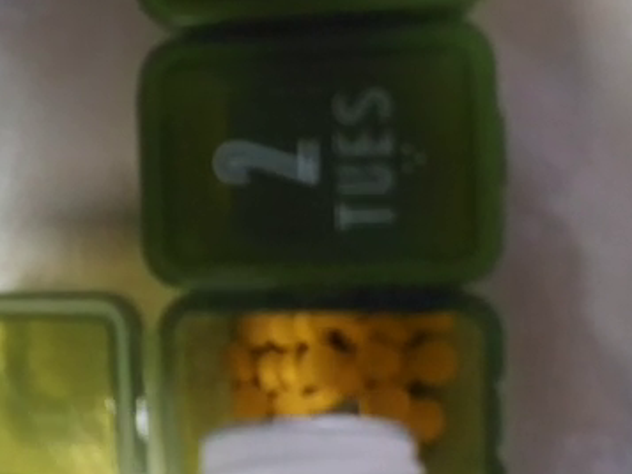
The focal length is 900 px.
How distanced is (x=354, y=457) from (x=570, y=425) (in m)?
0.044

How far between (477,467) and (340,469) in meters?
0.022

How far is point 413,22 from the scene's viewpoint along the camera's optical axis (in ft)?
0.314

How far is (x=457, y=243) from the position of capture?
0.095 metres

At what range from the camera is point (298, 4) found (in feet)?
0.318

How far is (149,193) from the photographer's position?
102 mm

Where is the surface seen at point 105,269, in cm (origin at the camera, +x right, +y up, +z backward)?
(-3.1, -0.5, -12.9)

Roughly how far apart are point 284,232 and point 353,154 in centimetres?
1.1

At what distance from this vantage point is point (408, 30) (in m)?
0.095

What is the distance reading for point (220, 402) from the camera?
103 millimetres

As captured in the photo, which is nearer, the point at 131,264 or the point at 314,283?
the point at 314,283

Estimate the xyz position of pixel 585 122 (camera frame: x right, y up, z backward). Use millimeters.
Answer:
(35, 15, -115)

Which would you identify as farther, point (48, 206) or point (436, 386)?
point (48, 206)

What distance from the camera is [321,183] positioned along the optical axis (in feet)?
0.318

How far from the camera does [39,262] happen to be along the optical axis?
131 mm

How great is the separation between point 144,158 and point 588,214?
5.7 cm

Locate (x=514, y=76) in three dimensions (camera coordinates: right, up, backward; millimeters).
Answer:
(26, 21, -116)

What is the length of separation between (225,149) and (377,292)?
0.076 ft

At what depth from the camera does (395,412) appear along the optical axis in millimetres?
99
